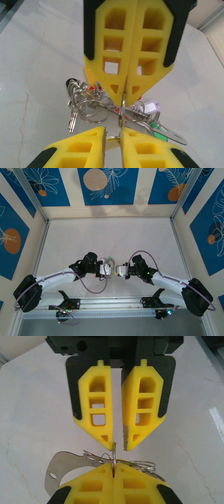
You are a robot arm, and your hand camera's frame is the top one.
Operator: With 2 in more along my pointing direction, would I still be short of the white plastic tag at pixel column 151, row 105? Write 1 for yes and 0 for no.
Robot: 1
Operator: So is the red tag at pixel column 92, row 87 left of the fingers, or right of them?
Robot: left
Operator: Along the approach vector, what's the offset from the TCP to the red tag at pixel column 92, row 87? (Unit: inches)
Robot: roughly 5.2 in
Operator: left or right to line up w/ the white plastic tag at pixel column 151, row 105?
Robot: right
